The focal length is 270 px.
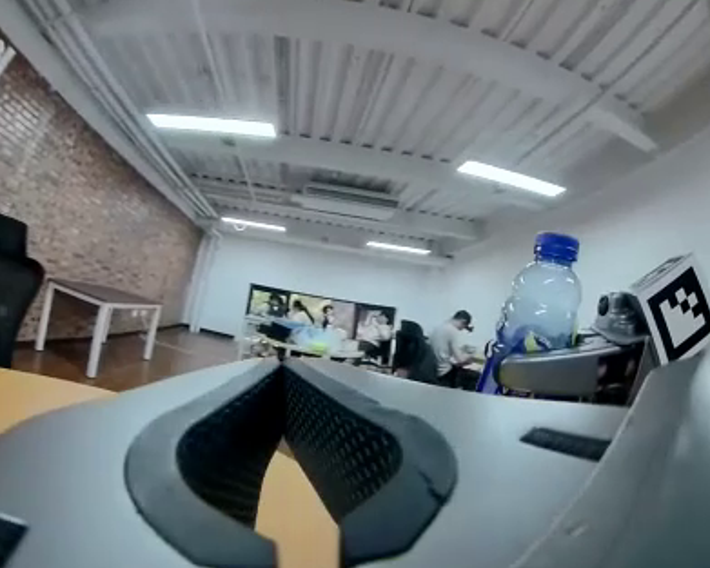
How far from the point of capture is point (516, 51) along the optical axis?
1414 millimetres

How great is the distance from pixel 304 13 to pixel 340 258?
4.529m

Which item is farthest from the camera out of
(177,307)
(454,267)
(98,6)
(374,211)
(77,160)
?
(454,267)

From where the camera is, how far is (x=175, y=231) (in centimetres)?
411.2

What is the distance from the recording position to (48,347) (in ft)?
5.415

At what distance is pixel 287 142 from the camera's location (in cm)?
268.4

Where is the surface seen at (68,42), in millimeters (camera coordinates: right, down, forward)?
(-1950, -1616, 741)

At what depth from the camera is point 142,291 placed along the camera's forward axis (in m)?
3.422

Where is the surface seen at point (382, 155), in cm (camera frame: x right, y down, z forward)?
(35.7, -142.7, 291.6)

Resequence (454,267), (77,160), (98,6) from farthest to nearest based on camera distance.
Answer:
(454,267) → (77,160) → (98,6)

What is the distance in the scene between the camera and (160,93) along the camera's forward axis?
1894 millimetres

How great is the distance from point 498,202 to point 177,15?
4522mm

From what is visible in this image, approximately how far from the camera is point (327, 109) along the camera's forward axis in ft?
7.463

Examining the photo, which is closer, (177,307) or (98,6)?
(98,6)

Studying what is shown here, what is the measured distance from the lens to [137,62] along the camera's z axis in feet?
4.732

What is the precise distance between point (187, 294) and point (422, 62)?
225.01 inches

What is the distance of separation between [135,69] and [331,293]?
4.797 meters

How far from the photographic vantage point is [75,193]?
5.470ft

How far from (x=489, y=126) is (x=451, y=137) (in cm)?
40.1

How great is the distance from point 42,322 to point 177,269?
10.287 feet

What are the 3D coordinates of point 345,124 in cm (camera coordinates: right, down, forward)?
(-3.2, -160.8, 250.3)

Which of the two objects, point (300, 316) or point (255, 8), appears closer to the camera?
point (255, 8)

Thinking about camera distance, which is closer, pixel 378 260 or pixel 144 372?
pixel 144 372
